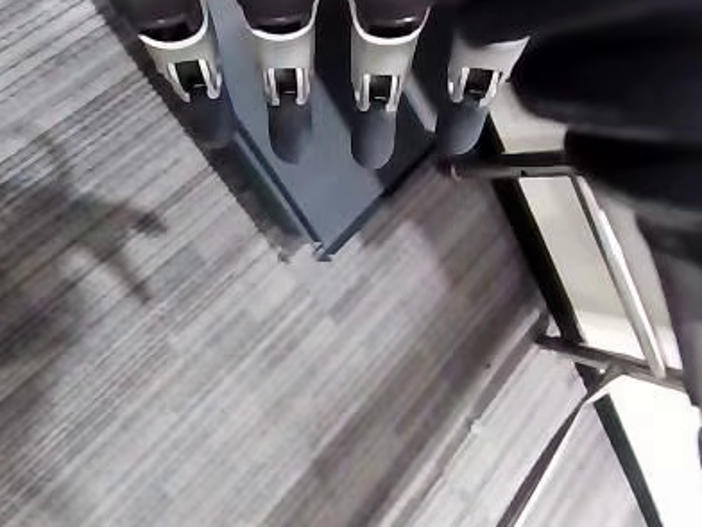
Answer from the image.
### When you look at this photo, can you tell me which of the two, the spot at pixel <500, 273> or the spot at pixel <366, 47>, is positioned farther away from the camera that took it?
spot at pixel <500, 273>

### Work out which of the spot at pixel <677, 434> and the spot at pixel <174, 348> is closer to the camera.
spot at pixel <174, 348>

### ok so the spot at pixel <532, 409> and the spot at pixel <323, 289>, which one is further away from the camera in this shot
spot at pixel <532, 409>

